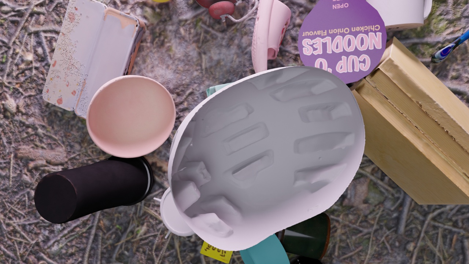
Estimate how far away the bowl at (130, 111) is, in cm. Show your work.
Edges: (86, 116), (175, 116)
Physical span parallel to the image plane ≈ 16.2 cm
Apparent span = 175 - 86 = 89 px
Focal length ≈ 340 px
Distance from the camera = focal length · physical span / apparent span = 340 · 16.2 / 89 = 61.9 cm
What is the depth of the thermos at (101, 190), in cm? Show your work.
Edges: (35, 204), (152, 172)
Physical span parallel to the image plane ≈ 20.8 cm
Apparent span = √((152 - 35)² + (204 - 172)²) = 121 px
Distance from the camera = focal length · physical span / apparent span = 340 · 20.8 / 121 = 58.4 cm
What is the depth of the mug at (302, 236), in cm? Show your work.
Edges: (280, 241), (330, 219)
Physical span parallel to the image plane ≈ 9.9 cm
Apparent span = √((330 - 280)² + (241 - 219)²) = 55 px
Distance from the camera = focal length · physical span / apparent span = 340 · 9.9 / 55 = 61.2 cm
